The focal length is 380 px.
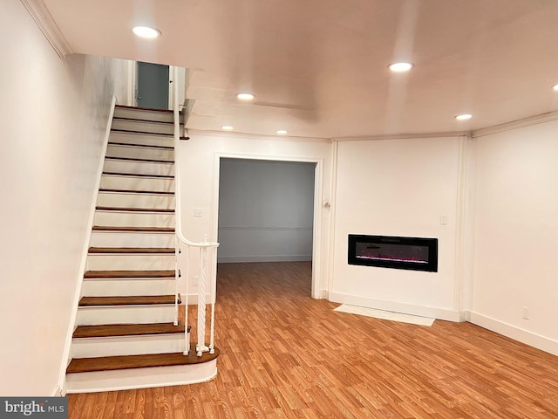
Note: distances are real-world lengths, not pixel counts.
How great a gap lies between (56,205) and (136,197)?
5.55ft

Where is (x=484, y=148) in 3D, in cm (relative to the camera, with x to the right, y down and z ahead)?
(240, -71, 444)

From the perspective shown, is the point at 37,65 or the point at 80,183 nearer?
the point at 37,65

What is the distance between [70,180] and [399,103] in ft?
8.84

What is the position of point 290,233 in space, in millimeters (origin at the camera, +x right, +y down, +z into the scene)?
(274, 557, 8844)

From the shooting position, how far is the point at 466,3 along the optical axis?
1663 millimetres

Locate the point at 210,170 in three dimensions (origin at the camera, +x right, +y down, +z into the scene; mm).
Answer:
(-902, -512, 5016)

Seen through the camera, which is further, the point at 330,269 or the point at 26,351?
the point at 330,269

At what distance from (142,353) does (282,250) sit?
6009mm

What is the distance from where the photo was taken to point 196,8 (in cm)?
177

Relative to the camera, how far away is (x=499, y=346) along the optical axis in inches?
150

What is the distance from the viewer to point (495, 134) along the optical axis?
4.27 metres

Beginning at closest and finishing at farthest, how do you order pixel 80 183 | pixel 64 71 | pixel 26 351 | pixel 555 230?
pixel 26 351
pixel 64 71
pixel 80 183
pixel 555 230

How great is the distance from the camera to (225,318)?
4.48 meters

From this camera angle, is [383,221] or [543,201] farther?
[383,221]

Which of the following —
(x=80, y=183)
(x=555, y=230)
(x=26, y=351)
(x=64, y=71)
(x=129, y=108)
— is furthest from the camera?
(x=129, y=108)

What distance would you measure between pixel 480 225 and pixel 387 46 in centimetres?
313

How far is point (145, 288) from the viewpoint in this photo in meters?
3.26

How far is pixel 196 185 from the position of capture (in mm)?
4973

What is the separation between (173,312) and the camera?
3.12 meters

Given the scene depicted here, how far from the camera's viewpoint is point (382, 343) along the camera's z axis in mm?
3787

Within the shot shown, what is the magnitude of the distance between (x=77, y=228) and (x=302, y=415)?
2.14m

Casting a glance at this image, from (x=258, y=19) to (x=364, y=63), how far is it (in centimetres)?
83
